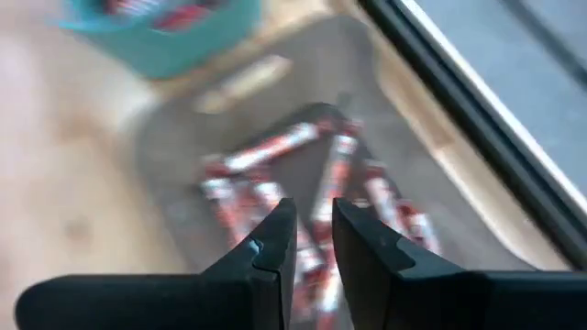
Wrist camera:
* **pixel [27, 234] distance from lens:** 0.209 m
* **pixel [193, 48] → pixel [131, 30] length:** 0.048 m
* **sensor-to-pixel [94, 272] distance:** 0.202 m
